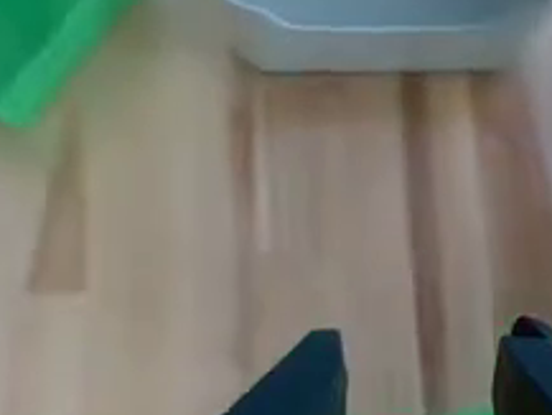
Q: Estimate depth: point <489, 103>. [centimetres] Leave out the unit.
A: 50.6
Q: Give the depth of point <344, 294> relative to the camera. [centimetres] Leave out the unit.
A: 46.5
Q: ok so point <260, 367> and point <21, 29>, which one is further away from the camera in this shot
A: point <21, 29>
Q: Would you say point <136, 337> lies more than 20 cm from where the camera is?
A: yes
